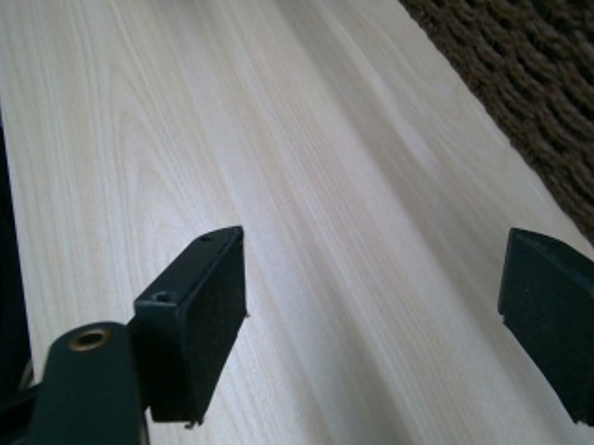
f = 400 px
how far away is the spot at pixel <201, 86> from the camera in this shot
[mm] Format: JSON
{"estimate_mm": 242}
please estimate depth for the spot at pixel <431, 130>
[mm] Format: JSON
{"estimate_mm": 206}
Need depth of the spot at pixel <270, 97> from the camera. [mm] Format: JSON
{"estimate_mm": 231}
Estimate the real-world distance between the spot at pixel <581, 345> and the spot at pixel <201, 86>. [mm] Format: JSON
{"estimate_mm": 228}
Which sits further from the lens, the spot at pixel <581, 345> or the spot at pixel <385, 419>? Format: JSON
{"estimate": "spot at pixel <385, 419>"}
